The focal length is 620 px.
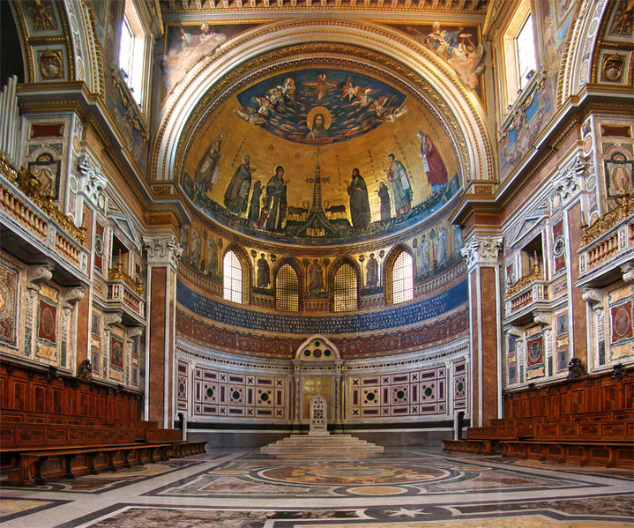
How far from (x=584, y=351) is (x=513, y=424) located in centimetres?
429

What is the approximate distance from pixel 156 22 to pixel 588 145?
18.7 m

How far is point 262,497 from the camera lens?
931 centimetres

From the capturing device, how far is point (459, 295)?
28.5m

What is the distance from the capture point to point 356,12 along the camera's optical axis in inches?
1144

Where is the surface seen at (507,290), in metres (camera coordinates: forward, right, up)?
(25.25, 7.72, -1.07)

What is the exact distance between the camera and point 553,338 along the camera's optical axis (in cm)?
2094

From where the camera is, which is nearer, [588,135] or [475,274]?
[588,135]

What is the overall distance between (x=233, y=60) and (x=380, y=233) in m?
12.6

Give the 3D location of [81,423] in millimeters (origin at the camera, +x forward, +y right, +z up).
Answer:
(17656, -6674, -4524)

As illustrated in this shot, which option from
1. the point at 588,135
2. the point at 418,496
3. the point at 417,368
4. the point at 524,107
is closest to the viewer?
the point at 418,496

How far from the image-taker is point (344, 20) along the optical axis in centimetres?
2894

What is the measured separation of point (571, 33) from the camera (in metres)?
20.1

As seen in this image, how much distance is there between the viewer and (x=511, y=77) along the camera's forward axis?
26.8 metres

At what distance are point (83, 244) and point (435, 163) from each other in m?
19.0

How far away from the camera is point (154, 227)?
87.8 ft

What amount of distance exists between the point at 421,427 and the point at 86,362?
18.1 meters

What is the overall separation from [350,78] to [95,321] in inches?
723

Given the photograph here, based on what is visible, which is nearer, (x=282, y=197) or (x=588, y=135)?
(x=588, y=135)

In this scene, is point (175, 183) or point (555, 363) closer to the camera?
point (555, 363)

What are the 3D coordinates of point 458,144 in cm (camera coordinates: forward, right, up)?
(2856, 647, 550)

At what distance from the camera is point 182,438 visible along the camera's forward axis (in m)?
27.4

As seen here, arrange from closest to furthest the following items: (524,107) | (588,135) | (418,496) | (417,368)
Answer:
(418,496) < (588,135) < (524,107) < (417,368)
